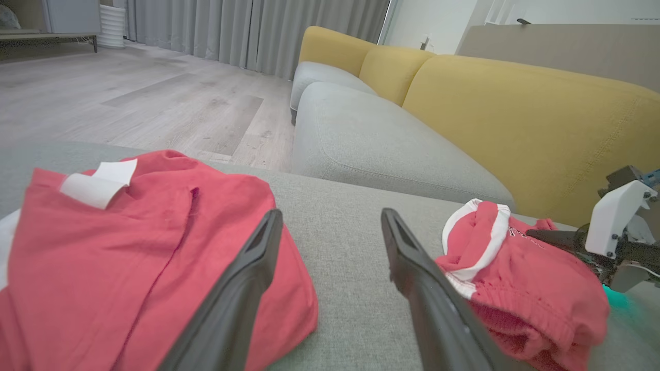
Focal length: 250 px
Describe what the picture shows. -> A gripper's two dark fingers reach over a grey fabric surface with red and white cloth items on the left and right, another robotic gripper at the right edge, and a yellow and grey sofa, a light wood floor and grey curtains behind.
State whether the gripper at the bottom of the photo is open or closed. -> The gripper is open.
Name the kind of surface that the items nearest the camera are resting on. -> They are resting on a grey, fabric-covered surface that looks like part of a sofa.
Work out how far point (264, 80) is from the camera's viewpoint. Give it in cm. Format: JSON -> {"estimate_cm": 276.4}
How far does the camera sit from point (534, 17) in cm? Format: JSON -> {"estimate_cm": 135.0}
